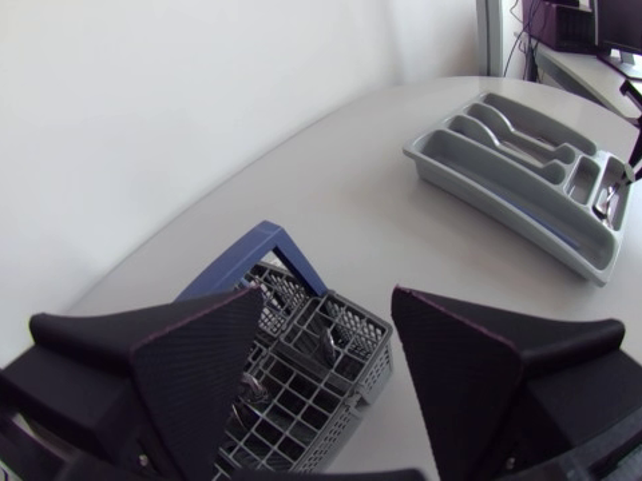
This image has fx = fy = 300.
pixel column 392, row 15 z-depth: 0.64 m
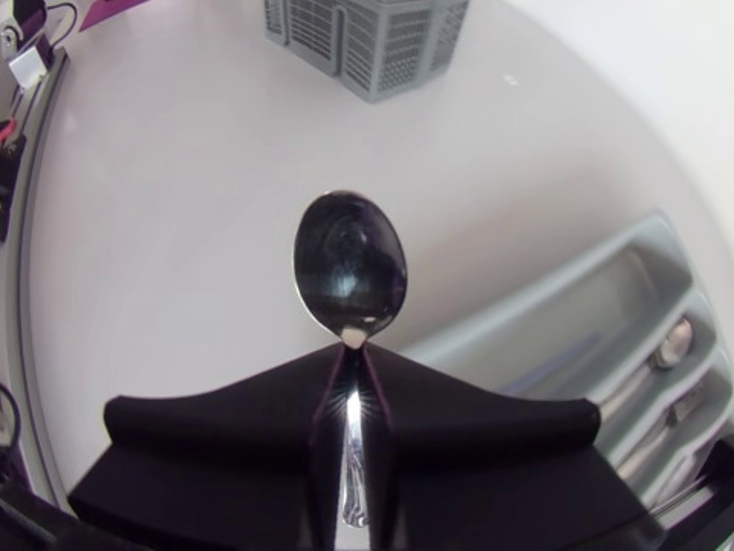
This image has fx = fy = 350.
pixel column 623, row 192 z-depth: 0.33 m
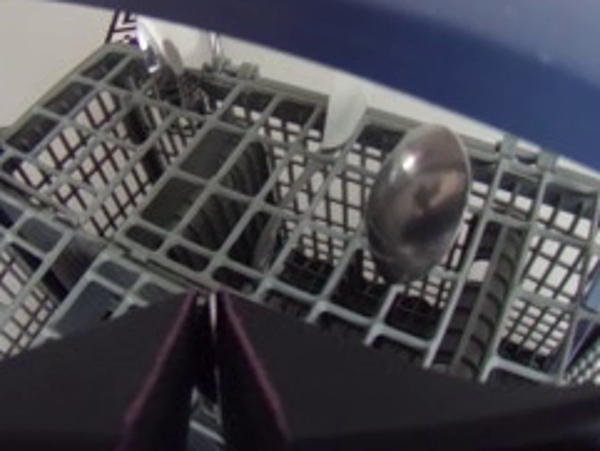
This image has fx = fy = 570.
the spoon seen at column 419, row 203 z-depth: 0.11 m
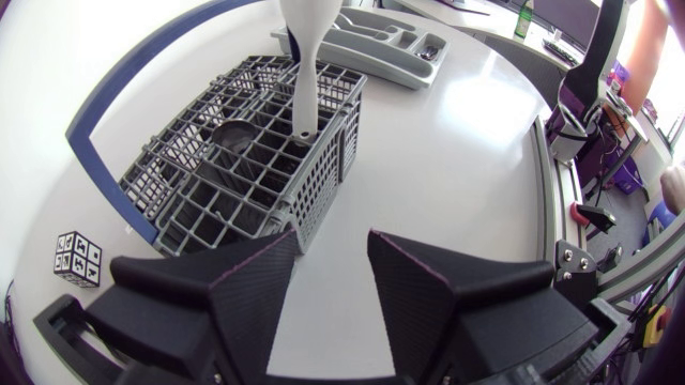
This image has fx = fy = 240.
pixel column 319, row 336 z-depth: 0.19 m
